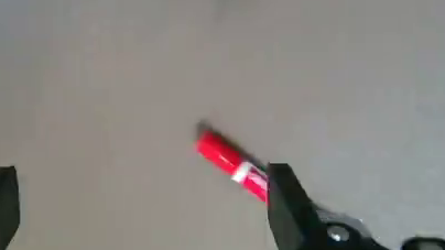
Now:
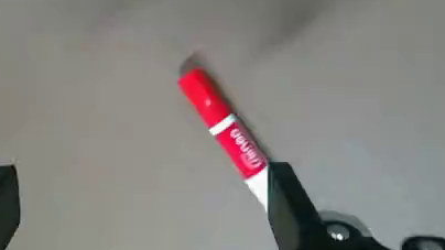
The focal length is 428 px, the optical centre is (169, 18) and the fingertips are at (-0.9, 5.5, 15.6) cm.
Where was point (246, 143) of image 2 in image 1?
[264, 182]
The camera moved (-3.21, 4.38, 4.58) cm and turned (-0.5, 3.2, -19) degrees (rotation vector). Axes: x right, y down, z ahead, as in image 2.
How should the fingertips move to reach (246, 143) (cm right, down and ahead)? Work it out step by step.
Match in image 1: (264, 182)
Lens distortion: small
Corrected for the turn = (264, 182) rotated by (0.5, -3.2, 19) degrees = (182, 194)
Disparity in x = 182 − 246 = -64 px
Pixels from centre = 182 − 169 = 13 px
Depth = (focal length × move right − pixels from centre × move ahead) / disparity = (428 × (-3.21) − 13 × 4.58) / (-64) = (-1373.88 − 59.54) / (-64) = -1433.42 / (-64) = 22.4 cm
Right of the camera = (x − centre x) × depth / focal length = (246 − 169) × 22.4 / 428 = 4.0 cm
Down from the camera = (y − centre y) × depth / focal length = (143 − 18) × 22.4 / 428 = 6.5 cm
Offset = (right, down, depth) − fingertips = (4.0, 6.5, 22.4) − (-0.9, 5.5, 15.6) = (4.9, 1.0, 6.8) cm
Between the fingers? no
